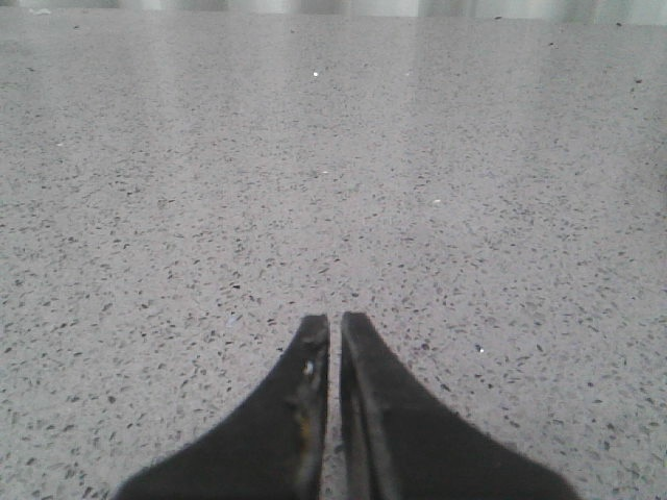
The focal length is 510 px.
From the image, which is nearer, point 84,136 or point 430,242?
point 430,242

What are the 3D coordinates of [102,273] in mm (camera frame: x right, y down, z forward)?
(-92, 18, 205)

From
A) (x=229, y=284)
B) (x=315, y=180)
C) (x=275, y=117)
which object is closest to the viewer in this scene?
(x=229, y=284)

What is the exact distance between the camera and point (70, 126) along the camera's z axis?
32.3cm

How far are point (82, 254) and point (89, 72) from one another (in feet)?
0.832

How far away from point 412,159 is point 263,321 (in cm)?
14.4

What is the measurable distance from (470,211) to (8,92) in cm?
33.7

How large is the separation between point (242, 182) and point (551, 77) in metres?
0.275

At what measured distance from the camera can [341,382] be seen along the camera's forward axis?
0.107 m

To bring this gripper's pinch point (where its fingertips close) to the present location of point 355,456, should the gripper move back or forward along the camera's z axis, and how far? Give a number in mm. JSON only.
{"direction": "back", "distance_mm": 29}

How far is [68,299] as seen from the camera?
0.631 feet

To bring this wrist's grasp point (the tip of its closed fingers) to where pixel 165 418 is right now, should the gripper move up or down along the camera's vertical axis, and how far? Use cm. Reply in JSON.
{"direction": "down", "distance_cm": 2.2}

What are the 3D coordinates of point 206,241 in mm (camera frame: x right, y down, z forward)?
(-55, 5, 223)

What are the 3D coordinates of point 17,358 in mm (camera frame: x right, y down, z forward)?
(-103, 42, 169)

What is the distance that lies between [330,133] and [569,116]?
0.158 m

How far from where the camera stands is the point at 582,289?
0.199 m

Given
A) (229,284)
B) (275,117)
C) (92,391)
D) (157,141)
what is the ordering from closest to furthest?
(92,391) < (229,284) < (157,141) < (275,117)

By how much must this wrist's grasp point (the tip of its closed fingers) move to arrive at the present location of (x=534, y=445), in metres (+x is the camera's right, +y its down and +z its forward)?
(0.056, 0.027, 0.029)

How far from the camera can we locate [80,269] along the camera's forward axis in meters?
0.207

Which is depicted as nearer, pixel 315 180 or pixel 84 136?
pixel 315 180

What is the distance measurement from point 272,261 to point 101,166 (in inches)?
5.11

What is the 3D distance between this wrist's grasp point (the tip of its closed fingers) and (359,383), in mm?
36

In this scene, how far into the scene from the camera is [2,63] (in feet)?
1.412

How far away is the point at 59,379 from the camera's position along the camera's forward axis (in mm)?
162

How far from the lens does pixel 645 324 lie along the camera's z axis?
0.183 metres

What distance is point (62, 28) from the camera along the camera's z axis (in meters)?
0.525

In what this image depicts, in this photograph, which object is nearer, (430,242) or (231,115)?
(430,242)
